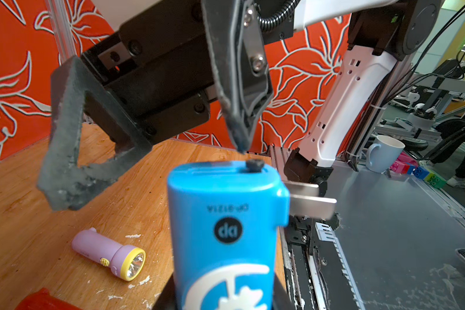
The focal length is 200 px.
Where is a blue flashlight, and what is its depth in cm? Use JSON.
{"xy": [229, 199], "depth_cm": 5.6}
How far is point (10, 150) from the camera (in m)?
0.54
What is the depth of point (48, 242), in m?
0.35
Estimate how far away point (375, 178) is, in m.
0.65
